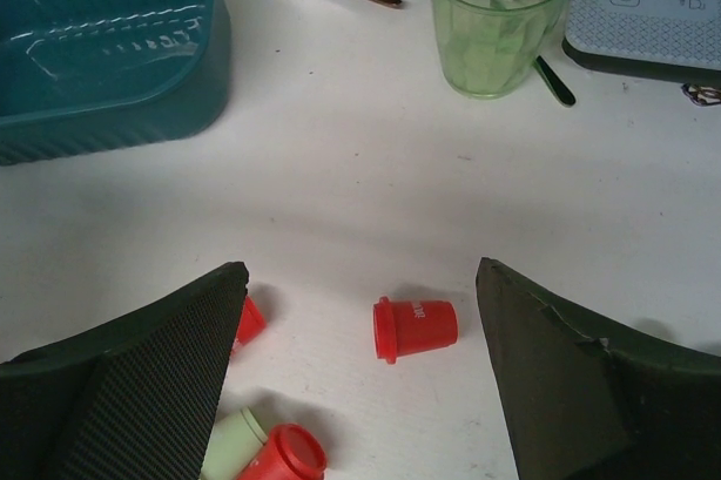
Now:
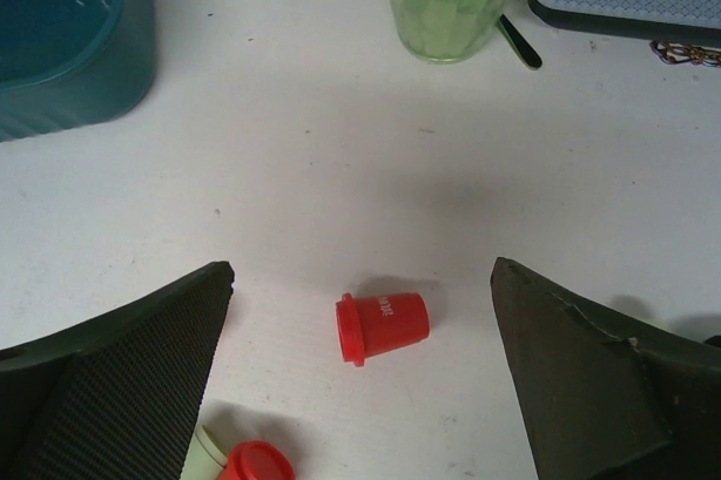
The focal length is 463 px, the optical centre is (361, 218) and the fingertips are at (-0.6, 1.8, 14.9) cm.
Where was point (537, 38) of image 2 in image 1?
[571, 78]
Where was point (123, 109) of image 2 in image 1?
[199, 128]
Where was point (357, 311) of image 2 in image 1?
[393, 313]
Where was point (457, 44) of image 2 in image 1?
[495, 81]
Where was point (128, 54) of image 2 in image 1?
[208, 82]
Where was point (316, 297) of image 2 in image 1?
[356, 301]
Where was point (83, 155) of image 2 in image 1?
[162, 166]
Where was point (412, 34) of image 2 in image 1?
[455, 72]
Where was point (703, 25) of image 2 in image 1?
out of view
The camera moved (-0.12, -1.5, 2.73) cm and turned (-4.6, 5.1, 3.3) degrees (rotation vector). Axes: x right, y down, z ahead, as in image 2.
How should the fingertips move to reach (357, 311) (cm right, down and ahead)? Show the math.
Match in image 1: (393, 313)
Lens distortion: small
Without the rotation = (393, 313) rotated by (4.6, -5.1, -3.3) degrees = (356, 274)
Disparity in y = 274 − 311 = -37 px
Pixels from centre = 274 − 218 = 56 px
Depth = (focal length × move down − pixels from centre × move ahead) ÷ disparity = (463 × (-1.5) − 56 × 2.73) ÷ (-37) = (-694.5 − 152.88) ÷ (-37) = -847.38 ÷ (-37) = 22.9 cm
Right of the camera = (x − centre x) × depth ÷ focal length = (357 − 361) × 22.9 ÷ 463 = -0.2 cm
Down from the camera = (y − centre y) × depth ÷ focal length = (311 − 218) × 22.9 ÷ 463 = 4.6 cm
Offset = (right, down, depth) − fingertips = (-0.2, 4.6, 22.9) − (-0.6, 1.8, 14.9) = (0.4, 2.8, 8.0) cm
Between the fingers? no
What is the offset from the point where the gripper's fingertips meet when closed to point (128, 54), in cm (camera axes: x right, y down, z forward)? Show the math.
Match in image 1: (208, 82)
Lens distortion: small, but the shift is too small to rely on once the turn is undone
Depth ≈ 26.1 cm
Right of the camera ≈ -13.3 cm
Down from the camera ≈ -9.4 cm
Offset = (right, down, depth) − fingertips = (-13.3, -9.4, 26.1) − (-0.6, 1.8, 14.9) = (-12.7, -11.2, 11.2) cm
Between the fingers? no
